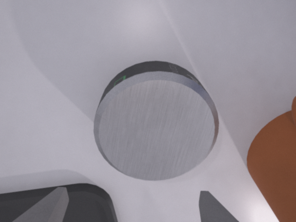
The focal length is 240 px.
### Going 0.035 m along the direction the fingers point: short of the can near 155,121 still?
yes

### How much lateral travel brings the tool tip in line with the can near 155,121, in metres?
right by 0.01 m

